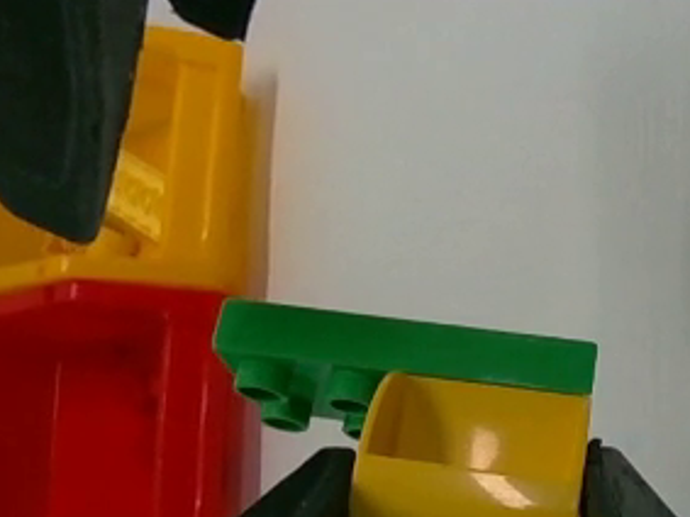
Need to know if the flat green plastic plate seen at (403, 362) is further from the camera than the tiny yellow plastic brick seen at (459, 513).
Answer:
Yes
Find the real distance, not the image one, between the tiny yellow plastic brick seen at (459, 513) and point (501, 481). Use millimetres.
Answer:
7 mm
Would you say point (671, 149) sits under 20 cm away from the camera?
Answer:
No
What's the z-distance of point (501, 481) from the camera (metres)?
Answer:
0.127 m
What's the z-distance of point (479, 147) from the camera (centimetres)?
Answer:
39.5 cm
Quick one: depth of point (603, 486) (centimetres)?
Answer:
11.9 cm
